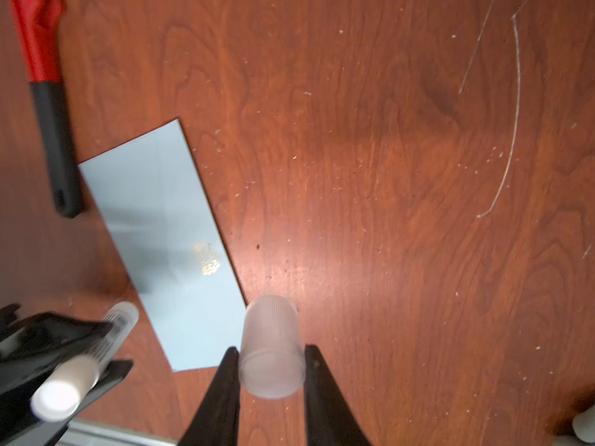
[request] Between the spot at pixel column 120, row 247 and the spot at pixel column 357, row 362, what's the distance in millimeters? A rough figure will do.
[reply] around 249 mm
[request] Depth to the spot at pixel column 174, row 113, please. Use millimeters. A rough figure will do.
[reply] around 192 mm
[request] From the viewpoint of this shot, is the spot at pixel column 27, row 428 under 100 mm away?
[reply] no
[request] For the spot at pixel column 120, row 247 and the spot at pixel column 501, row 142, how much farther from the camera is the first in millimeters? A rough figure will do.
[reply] around 52 mm
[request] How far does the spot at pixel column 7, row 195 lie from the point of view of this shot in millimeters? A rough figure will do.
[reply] around 231 mm
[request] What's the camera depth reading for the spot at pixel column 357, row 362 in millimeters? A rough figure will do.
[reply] around 239 mm
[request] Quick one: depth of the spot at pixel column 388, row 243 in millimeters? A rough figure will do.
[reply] around 205 mm
